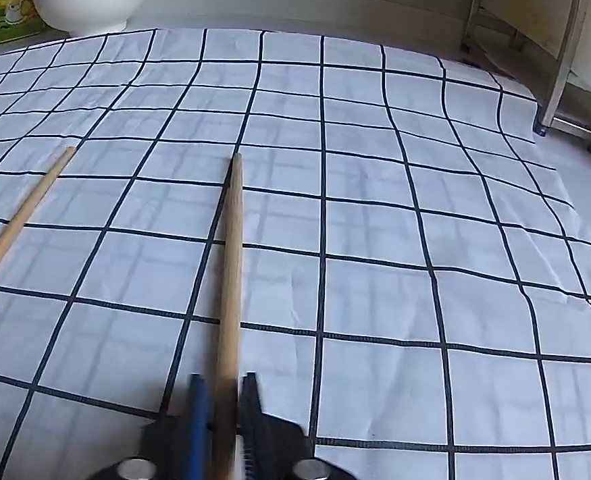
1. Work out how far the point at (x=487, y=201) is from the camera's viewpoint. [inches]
around 8.5 in
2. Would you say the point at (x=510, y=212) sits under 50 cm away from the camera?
yep
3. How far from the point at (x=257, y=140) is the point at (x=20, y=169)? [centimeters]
around 13.8 cm
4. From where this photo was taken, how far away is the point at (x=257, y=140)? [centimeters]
around 23.4 cm
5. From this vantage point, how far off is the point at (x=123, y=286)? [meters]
around 0.150 m
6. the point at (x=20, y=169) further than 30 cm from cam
nope
